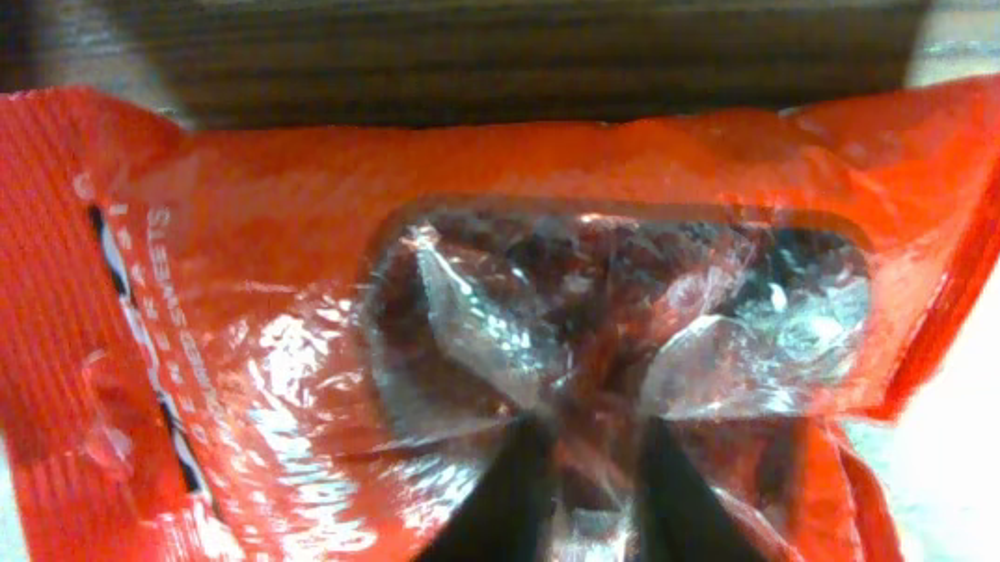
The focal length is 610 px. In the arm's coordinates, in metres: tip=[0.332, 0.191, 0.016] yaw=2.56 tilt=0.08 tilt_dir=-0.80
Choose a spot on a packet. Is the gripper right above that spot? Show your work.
Packet: at (321, 298)
Where the gripper would land: (589, 447)
Error right in the image ≈ -0.033 m
Error up in the image ≈ 0.031 m
Image right, in the arm's axes = (cos(yaw), sin(yaw)) = (cos(2.56), sin(2.56)) = (-0.836, 0.549)
Image up, in the arm's axes = (-sin(yaw), cos(yaw)) = (-0.549, -0.836)
Move = error right × image right + error up × image up = -0.033 × (-0.836, 0.549) + 0.031 × (-0.549, -0.836) = (0.011, -0.044) m
Target = tip + move = (0.332, 0.191) + (0.011, -0.044) = (0.343, 0.147) m
Distance to move = √(0.011² + (-0.044)²) = 0.045 m
Lined up (within 0.02 m)? 0.045 ≥ 0.02, so no
